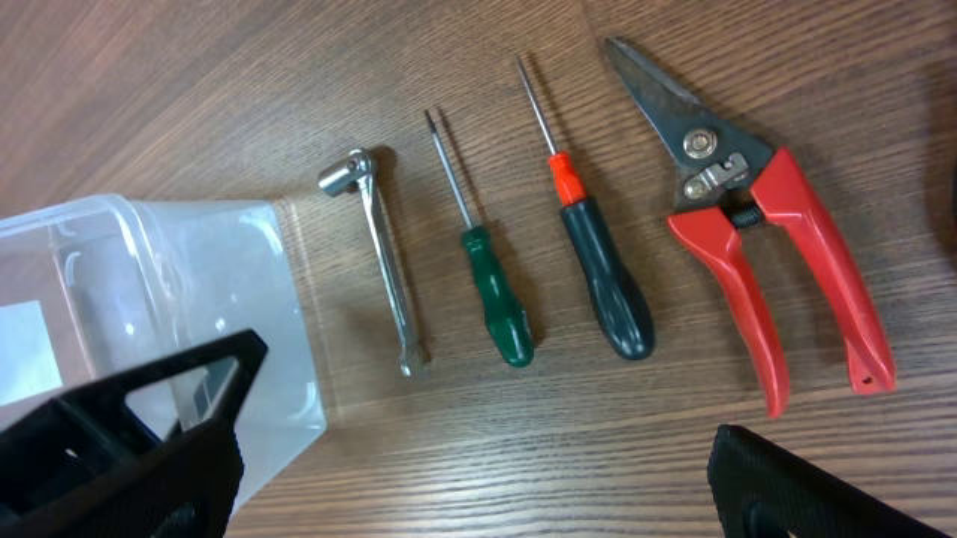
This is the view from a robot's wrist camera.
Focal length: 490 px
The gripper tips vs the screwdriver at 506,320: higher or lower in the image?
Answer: In the image, the gripper tips appear lower than the screwdriver at 506,320.
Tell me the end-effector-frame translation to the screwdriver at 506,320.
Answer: Move 0.015 metres right, 0.052 metres down and 0.135 metres forward.
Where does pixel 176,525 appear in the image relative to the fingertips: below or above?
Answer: In the image, pixel 176,525 is below the fingertips.
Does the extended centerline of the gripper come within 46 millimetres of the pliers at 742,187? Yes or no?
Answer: No
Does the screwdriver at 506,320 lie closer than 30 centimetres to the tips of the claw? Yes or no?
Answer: Yes
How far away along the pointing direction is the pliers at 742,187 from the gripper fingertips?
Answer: Around 0.115 metres forward.
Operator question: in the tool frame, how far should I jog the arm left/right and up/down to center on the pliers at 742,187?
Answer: The sideways and vertical offset from the gripper's axis to the pliers at 742,187 is 0.105 metres right and 0.021 metres up.
